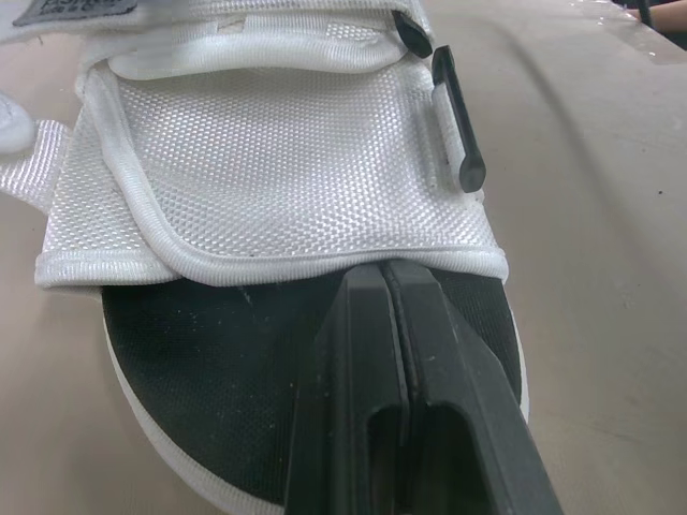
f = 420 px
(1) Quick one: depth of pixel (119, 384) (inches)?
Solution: ~4in
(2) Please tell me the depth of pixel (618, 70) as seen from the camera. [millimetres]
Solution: ~211mm
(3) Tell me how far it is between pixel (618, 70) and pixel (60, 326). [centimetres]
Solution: ~26cm
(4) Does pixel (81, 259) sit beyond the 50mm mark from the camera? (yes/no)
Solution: yes
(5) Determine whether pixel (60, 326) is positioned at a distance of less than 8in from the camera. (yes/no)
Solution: yes
